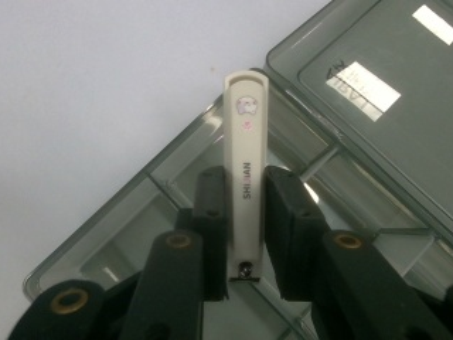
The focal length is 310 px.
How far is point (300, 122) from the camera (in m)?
0.169
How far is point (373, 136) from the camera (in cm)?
16.5
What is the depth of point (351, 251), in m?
0.065
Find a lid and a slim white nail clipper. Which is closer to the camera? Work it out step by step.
Lid: pixel (412, 121), depth ≈ 16.5 cm
Slim white nail clipper: pixel (245, 170), depth ≈ 8.8 cm
Comparison: 8.8 < 16.5
Closer: slim white nail clipper
